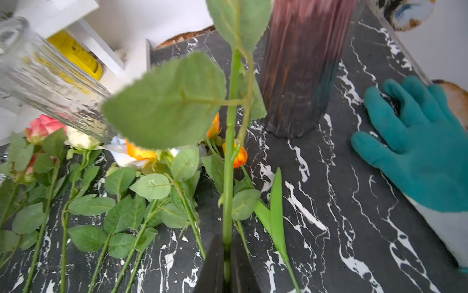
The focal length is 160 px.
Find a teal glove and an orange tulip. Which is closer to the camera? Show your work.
Teal glove: pixel (408, 156), depth ≈ 20.6 cm
Orange tulip: pixel (244, 157), depth ≈ 24.7 cm
Comparison: 20.6 < 24.7
Answer: teal glove
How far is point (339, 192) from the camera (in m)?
0.23
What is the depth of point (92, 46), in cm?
34.3
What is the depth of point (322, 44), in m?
0.14
